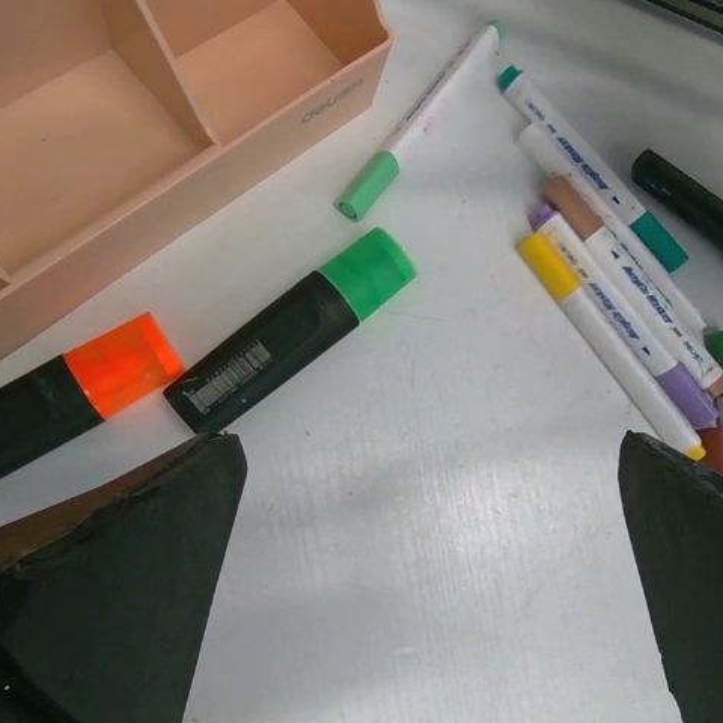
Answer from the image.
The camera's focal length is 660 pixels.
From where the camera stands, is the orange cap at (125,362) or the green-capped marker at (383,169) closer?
the orange cap
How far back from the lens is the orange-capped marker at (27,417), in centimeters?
21.5 cm
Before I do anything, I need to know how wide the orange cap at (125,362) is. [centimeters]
3.2 cm
